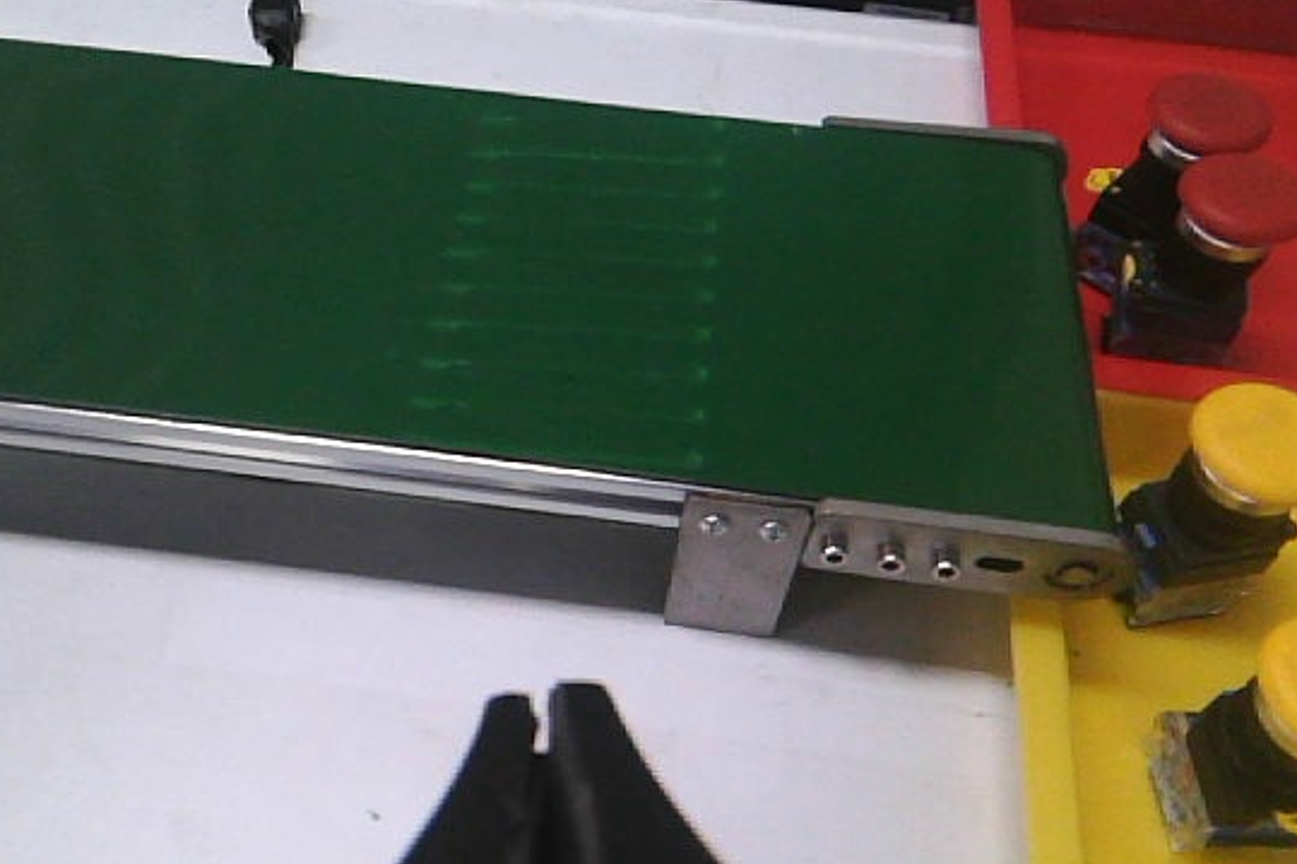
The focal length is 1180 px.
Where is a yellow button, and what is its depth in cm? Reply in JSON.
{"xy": [1252, 427], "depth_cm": 30.0}
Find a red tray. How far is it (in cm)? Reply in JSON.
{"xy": [1091, 22], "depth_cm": 50.9}
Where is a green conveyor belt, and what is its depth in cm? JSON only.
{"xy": [802, 311], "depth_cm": 33.5}
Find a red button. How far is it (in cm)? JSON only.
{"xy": [1204, 111], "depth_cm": 37.4}
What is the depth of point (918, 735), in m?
0.34
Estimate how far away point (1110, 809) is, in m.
0.32
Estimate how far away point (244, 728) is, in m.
0.34
